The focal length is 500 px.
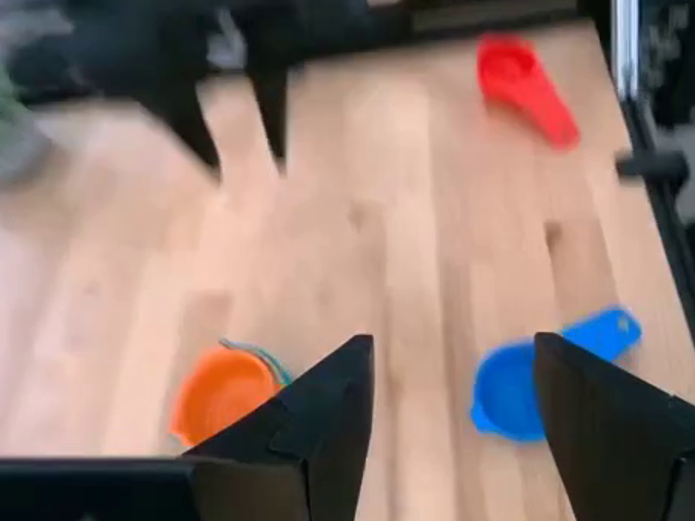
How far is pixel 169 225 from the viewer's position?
1.718 ft

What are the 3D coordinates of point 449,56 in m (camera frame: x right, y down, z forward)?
(0.114, -0.226, 0.545)

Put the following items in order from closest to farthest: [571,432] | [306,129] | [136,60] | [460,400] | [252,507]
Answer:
[252,507] → [571,432] → [136,60] → [460,400] → [306,129]

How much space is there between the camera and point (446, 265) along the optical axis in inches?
16.63

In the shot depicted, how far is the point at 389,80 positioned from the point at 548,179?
0.214m

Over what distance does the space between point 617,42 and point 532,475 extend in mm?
402

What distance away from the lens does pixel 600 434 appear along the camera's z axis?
6.9 cm

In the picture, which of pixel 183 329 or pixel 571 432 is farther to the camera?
pixel 183 329

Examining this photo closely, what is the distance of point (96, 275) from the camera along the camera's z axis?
1.688 ft

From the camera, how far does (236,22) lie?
0.251 m

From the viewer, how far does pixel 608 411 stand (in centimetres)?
6.7

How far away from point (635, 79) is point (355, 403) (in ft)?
1.653

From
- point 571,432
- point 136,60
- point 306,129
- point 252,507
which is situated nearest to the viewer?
point 252,507

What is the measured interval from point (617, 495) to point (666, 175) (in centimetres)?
42.8

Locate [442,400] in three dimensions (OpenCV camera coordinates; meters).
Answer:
(0.072, 0.106, 0.369)

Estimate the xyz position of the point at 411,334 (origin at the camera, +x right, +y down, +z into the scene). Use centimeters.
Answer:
(5.3, 6.0, 40.1)

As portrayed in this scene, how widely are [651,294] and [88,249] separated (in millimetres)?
527

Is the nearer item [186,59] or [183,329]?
[186,59]

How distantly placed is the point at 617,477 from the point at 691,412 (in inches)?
0.54

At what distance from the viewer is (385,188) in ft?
1.569

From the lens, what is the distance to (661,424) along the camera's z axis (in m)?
0.059

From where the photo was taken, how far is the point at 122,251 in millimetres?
522

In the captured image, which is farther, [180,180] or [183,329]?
[180,180]
